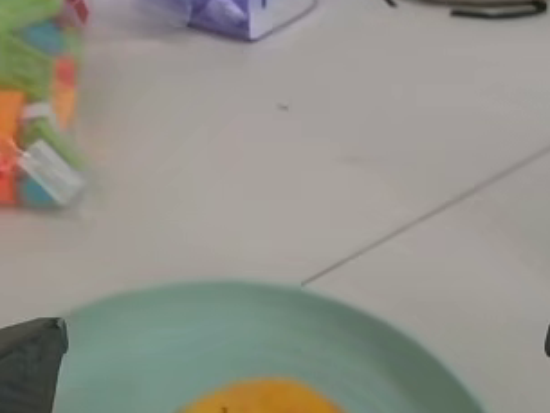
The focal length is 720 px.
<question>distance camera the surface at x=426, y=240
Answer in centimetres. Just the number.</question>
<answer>34</answer>
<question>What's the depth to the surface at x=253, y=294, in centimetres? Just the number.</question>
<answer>28</answer>
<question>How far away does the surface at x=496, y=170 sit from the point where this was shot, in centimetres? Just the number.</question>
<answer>40</answer>
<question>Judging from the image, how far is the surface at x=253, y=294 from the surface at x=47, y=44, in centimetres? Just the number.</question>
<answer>23</answer>
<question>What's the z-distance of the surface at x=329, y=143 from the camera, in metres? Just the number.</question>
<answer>0.42</answer>
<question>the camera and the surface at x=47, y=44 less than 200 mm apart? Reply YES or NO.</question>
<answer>NO</answer>
